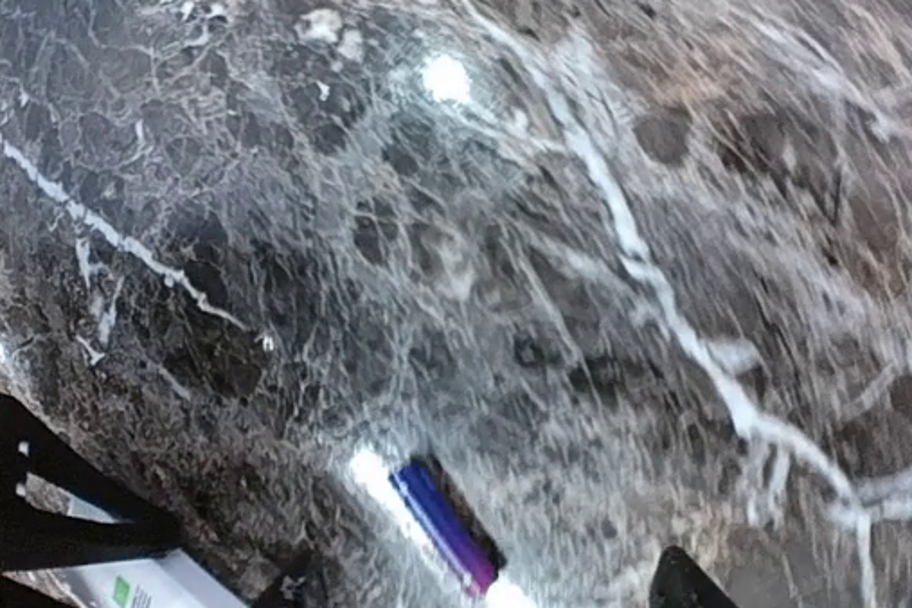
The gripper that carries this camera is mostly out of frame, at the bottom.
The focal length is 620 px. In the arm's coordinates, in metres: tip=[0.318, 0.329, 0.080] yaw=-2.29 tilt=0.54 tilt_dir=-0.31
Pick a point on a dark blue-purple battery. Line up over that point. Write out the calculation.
Dark blue-purple battery: pixel (430, 509)
Where the gripper would land: (550, 472)
Offset right in the picture ≈ -0.034 m
Offset up in the picture ≈ -0.013 m
Picture right, in the arm's axes = (cos(yaw), sin(yaw)) = (cos(-2.29), sin(-2.29)) = (-0.659, -0.752)
Picture up, in the arm's axes = (-sin(yaw), cos(yaw)) = (0.752, -0.659)
Move = offset right × picture right + offset up × picture up = -0.034 × (-0.659, -0.752) + (-0.013) × (0.752, -0.659) = (0.013, 0.034) m
New position = tip + move = (0.318, 0.329) + (0.013, 0.034) = (0.331, 0.363) m
Distance to move = √(0.013² + 0.034²) = 0.036 m
Lined up before the move (within 0.02 m)? 0.036 ≥ 0.02, so no
